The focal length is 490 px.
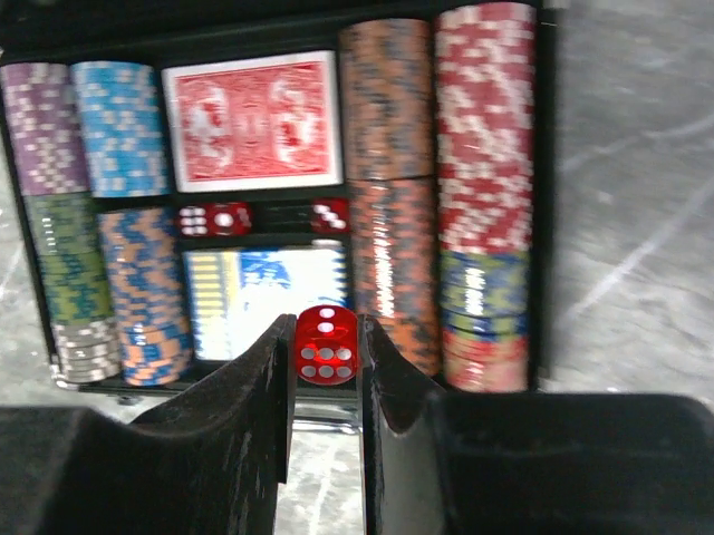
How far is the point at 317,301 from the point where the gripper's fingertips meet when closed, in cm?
11.3

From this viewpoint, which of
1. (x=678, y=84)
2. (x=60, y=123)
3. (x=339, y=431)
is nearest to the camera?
(x=678, y=84)

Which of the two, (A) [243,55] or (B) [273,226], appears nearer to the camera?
(A) [243,55]

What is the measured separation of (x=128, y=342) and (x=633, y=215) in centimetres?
27.9

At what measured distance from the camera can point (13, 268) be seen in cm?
33.0

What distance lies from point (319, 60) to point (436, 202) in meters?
0.090

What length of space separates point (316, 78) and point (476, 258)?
0.117m

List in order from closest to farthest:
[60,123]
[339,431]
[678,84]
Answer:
[678,84]
[60,123]
[339,431]

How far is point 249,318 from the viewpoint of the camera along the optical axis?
27.1cm

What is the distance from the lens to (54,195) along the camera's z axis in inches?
10.11

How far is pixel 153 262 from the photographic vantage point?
10.26 inches

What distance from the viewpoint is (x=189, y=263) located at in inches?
10.67

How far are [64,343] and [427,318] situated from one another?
0.210m

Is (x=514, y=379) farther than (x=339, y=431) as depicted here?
No

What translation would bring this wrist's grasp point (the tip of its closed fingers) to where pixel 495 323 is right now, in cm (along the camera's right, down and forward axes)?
(7.3, 0.8, 7.8)

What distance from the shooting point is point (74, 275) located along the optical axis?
267mm

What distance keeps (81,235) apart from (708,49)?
1.086 feet

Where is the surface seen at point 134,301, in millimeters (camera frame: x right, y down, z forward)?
(-122, 19, 261)

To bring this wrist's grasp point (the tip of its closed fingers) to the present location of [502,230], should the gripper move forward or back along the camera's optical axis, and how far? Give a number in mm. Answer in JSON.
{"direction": "forward", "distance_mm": 68}

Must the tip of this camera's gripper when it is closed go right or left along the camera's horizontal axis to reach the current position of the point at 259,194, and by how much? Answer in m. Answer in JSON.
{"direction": "left", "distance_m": 0.045}

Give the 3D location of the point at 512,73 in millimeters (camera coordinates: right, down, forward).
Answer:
(65, -82, 203)

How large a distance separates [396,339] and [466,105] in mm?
113

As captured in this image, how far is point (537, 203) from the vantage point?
0.736 feet

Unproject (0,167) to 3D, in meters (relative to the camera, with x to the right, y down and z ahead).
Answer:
(-0.236, -0.066, 0.313)

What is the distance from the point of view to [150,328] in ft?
0.872

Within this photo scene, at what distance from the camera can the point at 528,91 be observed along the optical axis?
209 millimetres

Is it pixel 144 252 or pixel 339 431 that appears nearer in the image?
pixel 144 252
